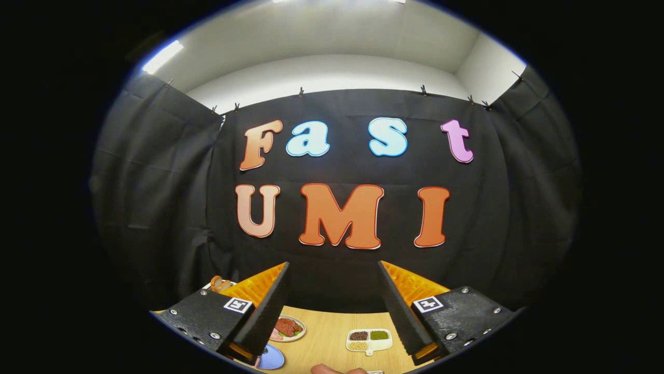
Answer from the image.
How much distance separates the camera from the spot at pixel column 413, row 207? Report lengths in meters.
0.636 m

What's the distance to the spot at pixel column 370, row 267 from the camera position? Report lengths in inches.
25.2 in

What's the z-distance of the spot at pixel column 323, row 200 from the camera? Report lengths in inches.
27.8 in

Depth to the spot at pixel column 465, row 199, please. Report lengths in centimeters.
59.4 cm

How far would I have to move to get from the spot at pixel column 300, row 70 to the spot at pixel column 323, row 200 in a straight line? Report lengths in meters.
1.064 m

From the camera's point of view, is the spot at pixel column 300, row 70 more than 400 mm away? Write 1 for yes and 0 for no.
1

